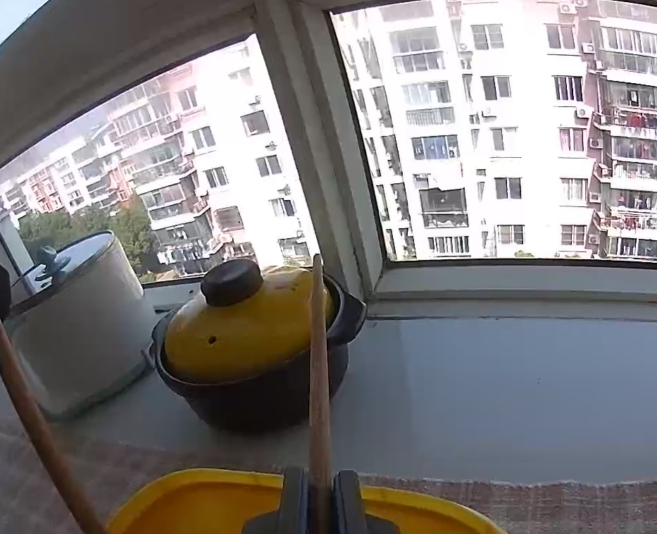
Q1. Pick the nearer of the surface at (542, 285) and the surface at (53, 515).
A1. the surface at (53, 515)

Q2. distance from camera to the surface at (166, 130)?
A2. around 481 mm

Q3. Report the depth value at the surface at (398, 369).
A3. around 371 mm

Q4. What depth would a depth sensor at the camera report for the surface at (527, 525)?
A4. around 210 mm

Q5. Tell me if the surface at (522, 523) is nearer to the camera than 100 mm. True or false?
A5. false

Q6. Need depth of the surface at (105, 89) from the camera.
A6. around 435 mm

